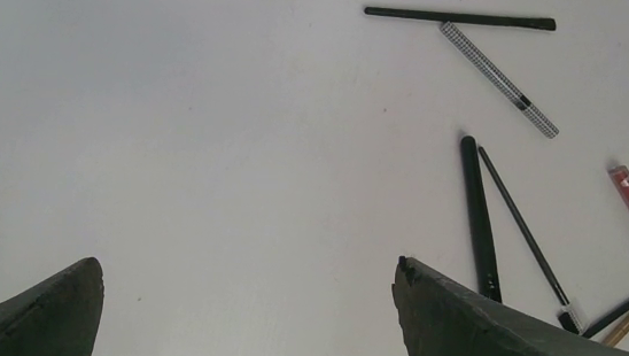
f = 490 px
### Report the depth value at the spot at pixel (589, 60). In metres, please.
About 0.464 metres from the camera.

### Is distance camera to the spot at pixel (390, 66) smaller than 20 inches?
yep

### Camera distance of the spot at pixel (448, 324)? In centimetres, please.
Roughly 11.0 centimetres.

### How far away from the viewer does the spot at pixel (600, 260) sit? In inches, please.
17.5 inches, roughly.

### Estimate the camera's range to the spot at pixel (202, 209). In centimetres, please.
The depth is 32.6 centimetres.

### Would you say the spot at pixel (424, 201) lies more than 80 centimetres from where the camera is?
nope

